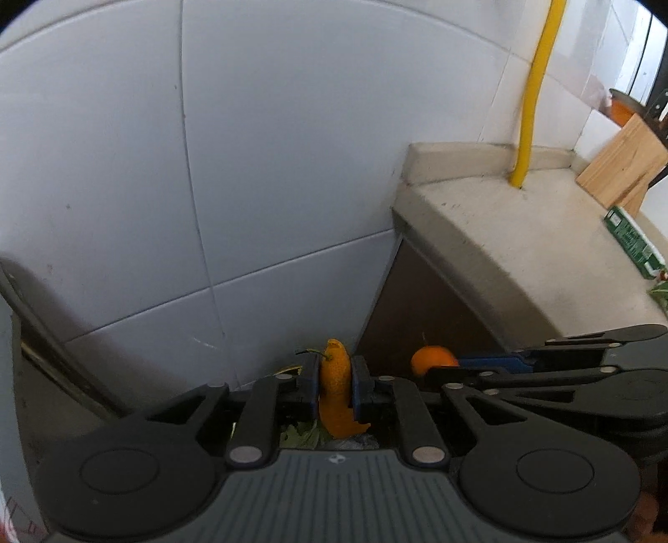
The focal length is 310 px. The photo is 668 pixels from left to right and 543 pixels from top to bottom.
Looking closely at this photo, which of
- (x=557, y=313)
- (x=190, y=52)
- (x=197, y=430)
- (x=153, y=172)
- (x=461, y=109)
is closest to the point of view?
(x=197, y=430)

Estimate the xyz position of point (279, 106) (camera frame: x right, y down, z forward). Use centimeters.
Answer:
(-3.8, -12.4, 18.4)

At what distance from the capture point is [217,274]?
26.6 cm

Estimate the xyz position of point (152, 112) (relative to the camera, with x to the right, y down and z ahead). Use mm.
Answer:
(-108, -104, 139)

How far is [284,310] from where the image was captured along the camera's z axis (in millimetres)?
364

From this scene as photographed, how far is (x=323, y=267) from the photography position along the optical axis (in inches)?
13.59

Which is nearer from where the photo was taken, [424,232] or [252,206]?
[252,206]

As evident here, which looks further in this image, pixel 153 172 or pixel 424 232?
pixel 424 232

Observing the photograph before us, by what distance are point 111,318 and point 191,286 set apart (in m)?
0.083

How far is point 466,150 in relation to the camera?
11.95 inches

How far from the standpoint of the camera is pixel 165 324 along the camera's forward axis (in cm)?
26.9

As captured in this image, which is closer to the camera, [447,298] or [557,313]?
[557,313]

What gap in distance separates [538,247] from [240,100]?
298 mm

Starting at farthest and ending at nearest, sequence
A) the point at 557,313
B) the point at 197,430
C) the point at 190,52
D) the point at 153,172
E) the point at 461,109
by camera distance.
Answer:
the point at 461,109
the point at 557,313
the point at 153,172
the point at 190,52
the point at 197,430

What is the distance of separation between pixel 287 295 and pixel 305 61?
0.239 m

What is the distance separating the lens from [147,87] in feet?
0.412

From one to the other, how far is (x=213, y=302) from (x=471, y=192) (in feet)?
0.970

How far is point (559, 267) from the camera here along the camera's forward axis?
25.6 cm

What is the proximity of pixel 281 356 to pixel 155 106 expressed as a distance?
1.208 feet

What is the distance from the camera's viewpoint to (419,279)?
362 millimetres

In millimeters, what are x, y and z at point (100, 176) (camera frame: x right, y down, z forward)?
(-147, -70, 145)

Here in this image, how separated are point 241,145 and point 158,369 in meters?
0.261

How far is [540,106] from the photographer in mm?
333
